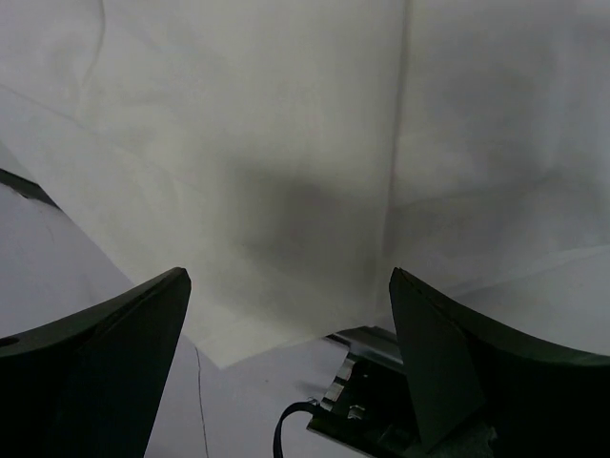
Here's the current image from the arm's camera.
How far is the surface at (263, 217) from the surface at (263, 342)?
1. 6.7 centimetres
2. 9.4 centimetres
2. 9.4 centimetres
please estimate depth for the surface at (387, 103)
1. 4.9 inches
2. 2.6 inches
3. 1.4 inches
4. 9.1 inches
1. 4.9 inches
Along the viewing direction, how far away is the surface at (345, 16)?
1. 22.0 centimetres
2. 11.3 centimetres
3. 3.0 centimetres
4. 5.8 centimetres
2. 11.3 centimetres
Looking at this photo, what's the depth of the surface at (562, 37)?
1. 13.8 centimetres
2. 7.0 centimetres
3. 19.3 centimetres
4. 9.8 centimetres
4. 9.8 centimetres
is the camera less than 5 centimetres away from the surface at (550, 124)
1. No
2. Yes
1. No
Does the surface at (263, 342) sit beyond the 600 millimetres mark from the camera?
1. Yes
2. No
2. No
